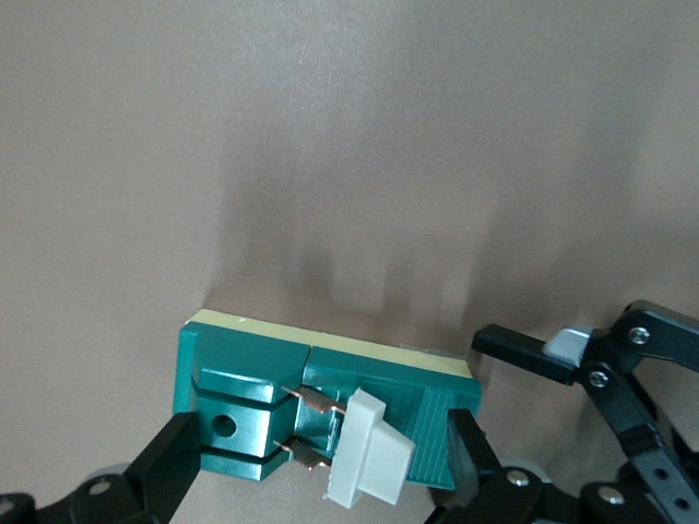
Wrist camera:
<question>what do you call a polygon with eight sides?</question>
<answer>a polygon with eight sides is called an octagon.</answer>
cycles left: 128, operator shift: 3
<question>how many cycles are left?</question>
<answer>128 cycles</answer>
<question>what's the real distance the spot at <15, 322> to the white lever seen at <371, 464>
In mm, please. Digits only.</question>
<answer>176</answer>
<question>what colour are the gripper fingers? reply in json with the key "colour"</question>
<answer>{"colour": "black"}</answer>
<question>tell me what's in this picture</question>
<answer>a green device with a cream edge and a white plastic part sits against a plain greyish-beige surface, with black gripper parts around it.</answer>
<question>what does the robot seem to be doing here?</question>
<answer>it seems to be gripping or lining up on a switch-like device with its black fingers.</answer>
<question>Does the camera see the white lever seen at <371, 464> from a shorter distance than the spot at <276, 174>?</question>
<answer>Yes.</answer>
